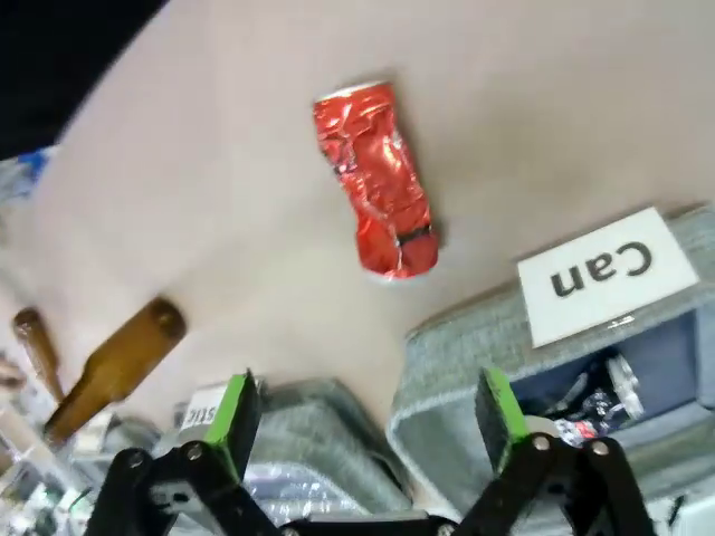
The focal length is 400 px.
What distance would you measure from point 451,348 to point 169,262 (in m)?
0.284

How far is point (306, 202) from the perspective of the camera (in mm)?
305

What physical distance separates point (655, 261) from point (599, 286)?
3.9 cm

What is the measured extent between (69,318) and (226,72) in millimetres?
464

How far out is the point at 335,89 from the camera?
0.258 m

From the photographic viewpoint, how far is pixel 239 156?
11.91 inches

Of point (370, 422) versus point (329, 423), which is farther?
point (370, 422)

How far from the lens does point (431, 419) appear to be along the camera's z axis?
322 mm

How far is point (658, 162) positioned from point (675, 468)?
0.870 ft

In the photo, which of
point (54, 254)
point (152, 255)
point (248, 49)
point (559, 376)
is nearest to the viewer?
point (248, 49)

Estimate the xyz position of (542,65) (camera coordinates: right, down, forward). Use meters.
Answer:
(0.115, -0.132, 0.210)

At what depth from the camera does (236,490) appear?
79mm

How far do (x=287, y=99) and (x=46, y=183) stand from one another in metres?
0.362

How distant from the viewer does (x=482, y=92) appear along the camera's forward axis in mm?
231

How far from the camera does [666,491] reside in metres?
0.244

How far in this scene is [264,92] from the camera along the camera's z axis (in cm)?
27.2

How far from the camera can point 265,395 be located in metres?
0.413

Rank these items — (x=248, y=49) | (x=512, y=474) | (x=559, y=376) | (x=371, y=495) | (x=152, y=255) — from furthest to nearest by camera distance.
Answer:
(x=152, y=255)
(x=371, y=495)
(x=559, y=376)
(x=248, y=49)
(x=512, y=474)

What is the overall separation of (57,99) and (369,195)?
0.366 m

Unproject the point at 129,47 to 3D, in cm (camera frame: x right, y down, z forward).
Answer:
(-20.6, -20.6, 28.2)

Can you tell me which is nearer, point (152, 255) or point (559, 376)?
point (559, 376)

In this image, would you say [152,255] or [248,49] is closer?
[248,49]

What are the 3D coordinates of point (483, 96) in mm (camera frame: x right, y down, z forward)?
(79, -114, 232)
